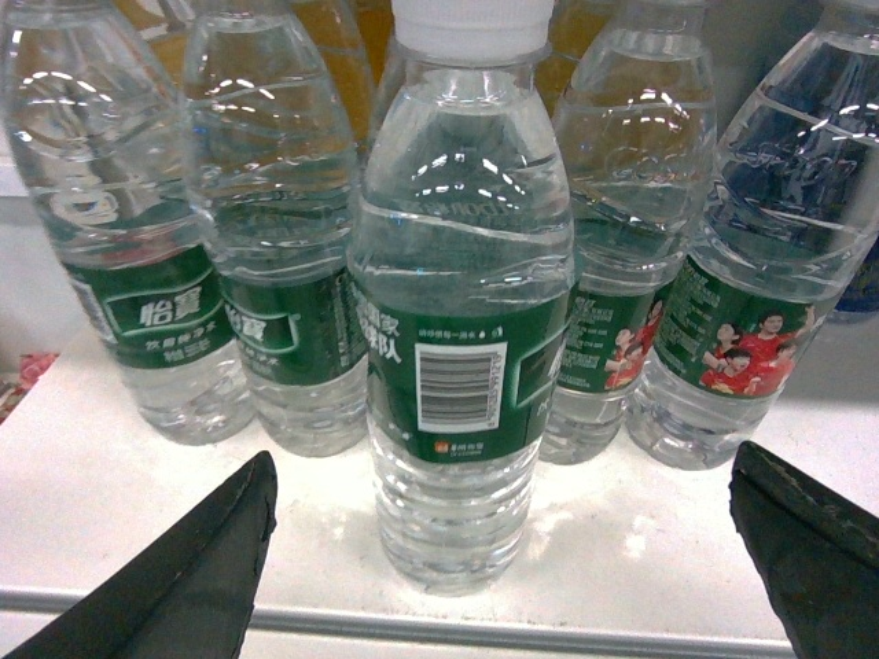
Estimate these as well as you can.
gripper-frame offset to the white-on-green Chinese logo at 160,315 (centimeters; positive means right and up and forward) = -13.2, -3.4, 12.5
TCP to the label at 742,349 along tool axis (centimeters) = 11.7
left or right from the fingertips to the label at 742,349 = right
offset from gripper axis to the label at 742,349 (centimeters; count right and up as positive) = 10.9, -4.4
